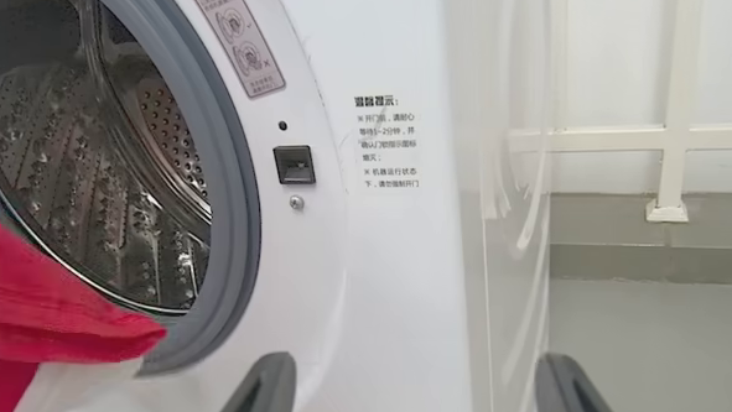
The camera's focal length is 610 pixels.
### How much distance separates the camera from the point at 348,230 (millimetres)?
321 millimetres

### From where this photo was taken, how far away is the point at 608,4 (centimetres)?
100.5 centimetres

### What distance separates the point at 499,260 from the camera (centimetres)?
38.6 centimetres

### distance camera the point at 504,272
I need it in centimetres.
40.5 centimetres

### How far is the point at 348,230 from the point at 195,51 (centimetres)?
12.6 centimetres

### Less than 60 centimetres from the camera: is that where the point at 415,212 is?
yes

